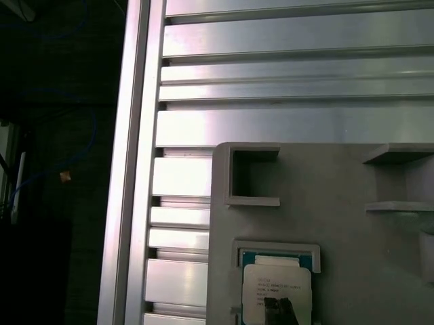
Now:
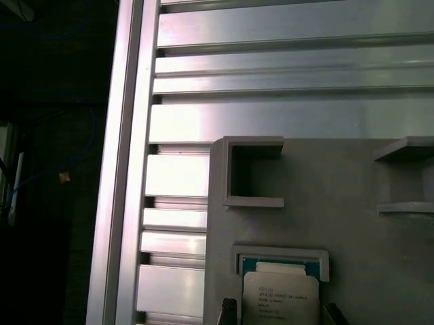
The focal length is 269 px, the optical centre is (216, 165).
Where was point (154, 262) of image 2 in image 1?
[161, 256]
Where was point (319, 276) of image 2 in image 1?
[312, 268]
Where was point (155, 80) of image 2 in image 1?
[161, 87]
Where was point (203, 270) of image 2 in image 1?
[206, 263]
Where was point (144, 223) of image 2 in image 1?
[152, 220]
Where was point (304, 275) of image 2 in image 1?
[298, 267]
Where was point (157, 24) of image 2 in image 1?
[162, 35]
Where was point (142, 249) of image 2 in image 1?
[149, 245]
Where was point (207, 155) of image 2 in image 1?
[210, 158]
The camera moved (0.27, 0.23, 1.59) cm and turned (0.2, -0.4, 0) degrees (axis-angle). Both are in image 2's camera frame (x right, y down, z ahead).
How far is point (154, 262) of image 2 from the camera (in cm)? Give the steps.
Same point in image 1: (161, 256)
Lens distortion: small
Corrected for the turn = (161, 256) rotated by (-0.2, 0.4, 0) degrees = (163, 257)
Parallax in x = 163 - 154 = 9 px, too small to triangulate
Estimated depth ≈ 18.7 cm
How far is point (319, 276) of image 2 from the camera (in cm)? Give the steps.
Same point in image 1: (312, 268)
Lens distortion: small
Corrected for the turn = (312, 268) rotated by (-0.2, 0.4, 0) degrees = (314, 269)
Parallax in y = 269 - 276 = -7 px, too small to triangulate
Estimated depth ≈ 15.6 cm
